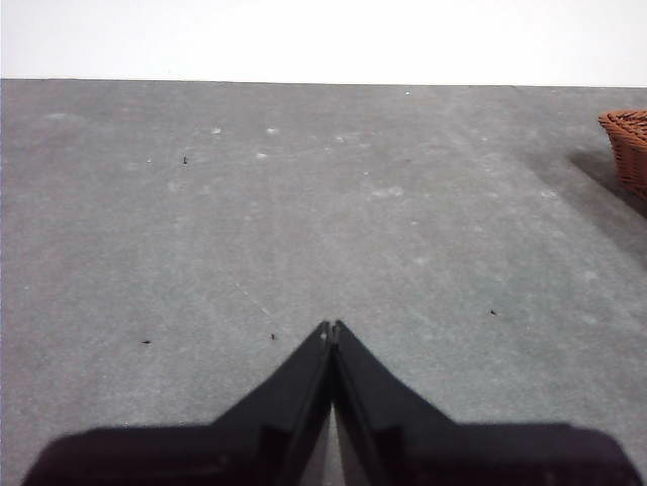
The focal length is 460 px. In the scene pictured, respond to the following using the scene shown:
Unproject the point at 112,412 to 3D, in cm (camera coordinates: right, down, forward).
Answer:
(-10.7, 8.3, 22.6)

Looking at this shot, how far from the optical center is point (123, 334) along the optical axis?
0.267m

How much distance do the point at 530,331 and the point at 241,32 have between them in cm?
56.2

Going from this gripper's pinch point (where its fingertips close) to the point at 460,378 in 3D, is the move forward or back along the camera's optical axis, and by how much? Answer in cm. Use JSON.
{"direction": "forward", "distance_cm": 12.5}

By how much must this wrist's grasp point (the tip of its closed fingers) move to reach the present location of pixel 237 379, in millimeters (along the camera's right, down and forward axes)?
(-50, 46, 114)

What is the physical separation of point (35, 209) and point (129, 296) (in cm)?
14.6

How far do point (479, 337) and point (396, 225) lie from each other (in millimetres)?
129

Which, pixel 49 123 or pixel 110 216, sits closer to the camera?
pixel 110 216

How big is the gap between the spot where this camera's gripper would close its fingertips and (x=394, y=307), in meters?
0.174

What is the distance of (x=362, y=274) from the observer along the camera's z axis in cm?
32.6

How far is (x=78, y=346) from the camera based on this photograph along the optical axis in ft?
0.845

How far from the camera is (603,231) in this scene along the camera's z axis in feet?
1.298

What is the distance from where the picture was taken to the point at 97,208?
1.235 feet

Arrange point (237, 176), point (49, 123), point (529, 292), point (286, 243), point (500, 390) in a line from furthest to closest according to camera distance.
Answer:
point (49, 123) → point (237, 176) → point (286, 243) → point (529, 292) → point (500, 390)

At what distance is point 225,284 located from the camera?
30.9 cm

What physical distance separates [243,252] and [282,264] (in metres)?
0.032

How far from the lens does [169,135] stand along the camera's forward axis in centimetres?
50.6

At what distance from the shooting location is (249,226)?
0.367m

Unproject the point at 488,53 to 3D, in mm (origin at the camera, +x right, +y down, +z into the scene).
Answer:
(245, -296, 718)

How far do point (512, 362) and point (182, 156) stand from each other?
0.358 m

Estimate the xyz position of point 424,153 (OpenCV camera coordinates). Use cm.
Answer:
(10.3, -10.0, 50.8)

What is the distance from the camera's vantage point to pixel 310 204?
40.3 cm

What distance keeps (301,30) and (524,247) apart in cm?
46.7

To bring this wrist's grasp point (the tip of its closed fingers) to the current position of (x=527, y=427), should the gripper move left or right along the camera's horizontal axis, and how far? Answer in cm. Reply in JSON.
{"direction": "right", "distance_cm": 2.4}

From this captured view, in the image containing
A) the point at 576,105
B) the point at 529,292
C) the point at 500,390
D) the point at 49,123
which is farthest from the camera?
the point at 576,105

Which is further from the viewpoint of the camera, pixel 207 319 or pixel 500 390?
pixel 207 319
